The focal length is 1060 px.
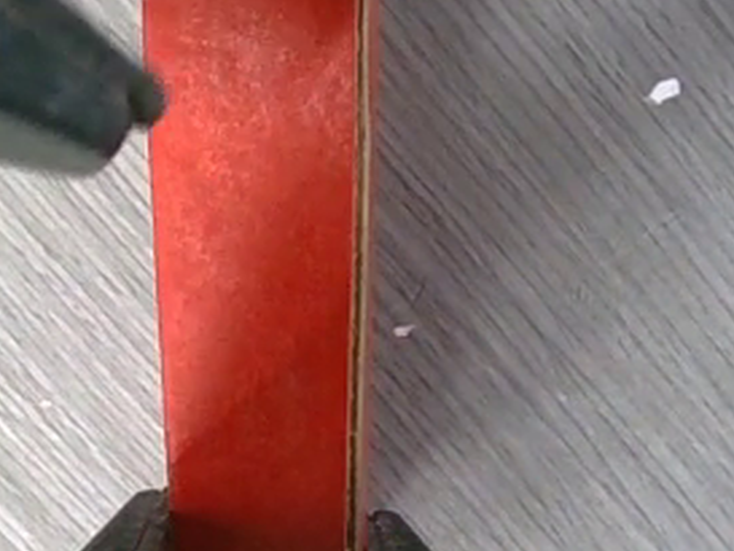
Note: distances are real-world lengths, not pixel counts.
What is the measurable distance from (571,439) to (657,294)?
0.03 metres

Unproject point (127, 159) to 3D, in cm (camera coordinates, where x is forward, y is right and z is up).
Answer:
(20.2, -4.6, 2.2)

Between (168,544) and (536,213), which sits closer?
(168,544)

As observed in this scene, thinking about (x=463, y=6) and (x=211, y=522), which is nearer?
(x=211, y=522)

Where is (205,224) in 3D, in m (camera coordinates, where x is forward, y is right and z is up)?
(0.116, -0.018, 0.005)

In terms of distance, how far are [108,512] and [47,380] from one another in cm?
3.2

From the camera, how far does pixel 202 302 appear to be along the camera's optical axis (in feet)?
0.39

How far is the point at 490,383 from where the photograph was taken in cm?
20.2

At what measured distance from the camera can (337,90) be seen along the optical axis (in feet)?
0.37

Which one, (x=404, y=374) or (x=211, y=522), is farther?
(x=404, y=374)

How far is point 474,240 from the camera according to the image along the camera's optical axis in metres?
0.20

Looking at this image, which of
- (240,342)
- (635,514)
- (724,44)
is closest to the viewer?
(240,342)

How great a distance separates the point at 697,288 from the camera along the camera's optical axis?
0.633 feet

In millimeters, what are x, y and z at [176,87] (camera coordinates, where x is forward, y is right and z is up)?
(113, -20, 20)

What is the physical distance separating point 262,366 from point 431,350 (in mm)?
86

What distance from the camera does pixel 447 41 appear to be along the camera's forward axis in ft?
0.62

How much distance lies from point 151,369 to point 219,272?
100 mm

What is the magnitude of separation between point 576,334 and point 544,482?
0.03 meters

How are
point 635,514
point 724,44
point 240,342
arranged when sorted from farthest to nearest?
point 635,514
point 724,44
point 240,342

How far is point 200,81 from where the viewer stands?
4.42 inches

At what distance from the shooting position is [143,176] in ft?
0.67

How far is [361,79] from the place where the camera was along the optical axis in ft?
0.36

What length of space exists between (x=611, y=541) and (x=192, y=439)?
0.372 ft
